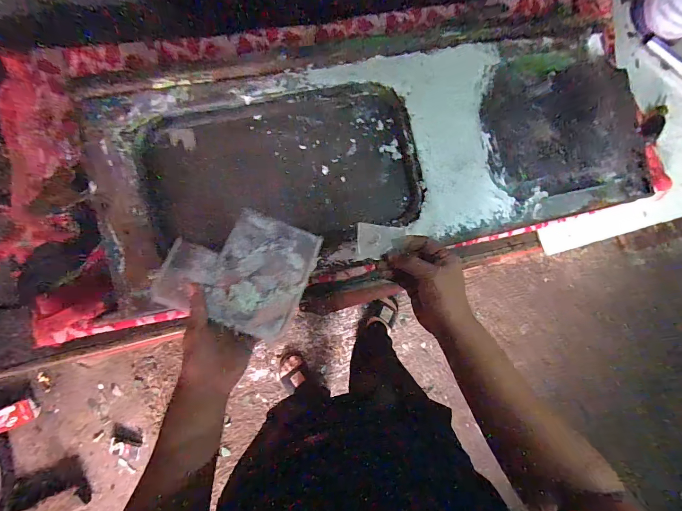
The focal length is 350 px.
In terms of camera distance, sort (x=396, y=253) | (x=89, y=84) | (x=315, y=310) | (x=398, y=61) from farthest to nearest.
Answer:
(x=315, y=310), (x=398, y=61), (x=89, y=84), (x=396, y=253)

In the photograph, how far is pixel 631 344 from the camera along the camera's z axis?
52.88 inches

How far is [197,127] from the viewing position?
58.5 cm

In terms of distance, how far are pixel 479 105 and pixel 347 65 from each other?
255 mm

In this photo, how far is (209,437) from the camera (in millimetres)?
368

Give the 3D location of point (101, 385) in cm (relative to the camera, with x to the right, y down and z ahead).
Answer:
(-84.7, 46.0, 120.0)

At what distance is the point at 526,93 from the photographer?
66.6 centimetres

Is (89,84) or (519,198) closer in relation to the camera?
(89,84)

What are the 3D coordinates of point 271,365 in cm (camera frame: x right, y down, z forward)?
(-24.8, 39.4, 122.1)

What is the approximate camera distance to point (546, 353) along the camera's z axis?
4.753 feet

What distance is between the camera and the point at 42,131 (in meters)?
0.60

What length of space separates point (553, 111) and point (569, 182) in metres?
0.14

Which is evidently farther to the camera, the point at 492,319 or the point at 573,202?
the point at 492,319

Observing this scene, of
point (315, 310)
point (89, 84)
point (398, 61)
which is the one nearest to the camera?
point (89, 84)

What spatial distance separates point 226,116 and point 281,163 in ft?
0.39

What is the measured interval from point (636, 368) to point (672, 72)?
105.7 cm

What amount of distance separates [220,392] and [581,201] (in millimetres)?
697

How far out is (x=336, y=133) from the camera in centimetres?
62.5

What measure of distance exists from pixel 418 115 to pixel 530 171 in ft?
0.78

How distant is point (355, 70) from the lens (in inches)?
24.43

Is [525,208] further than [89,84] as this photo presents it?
Yes

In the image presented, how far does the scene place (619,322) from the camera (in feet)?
4.81

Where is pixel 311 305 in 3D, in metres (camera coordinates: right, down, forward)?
(-0.111, 0.187, 1.278)
